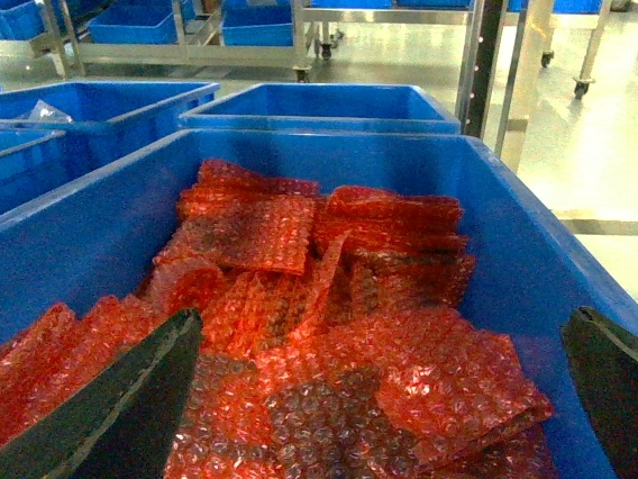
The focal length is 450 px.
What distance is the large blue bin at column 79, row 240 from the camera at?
Roughly 0.334 m.
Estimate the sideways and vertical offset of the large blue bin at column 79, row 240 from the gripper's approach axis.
Left: 0.203 m / down: 0.110 m.
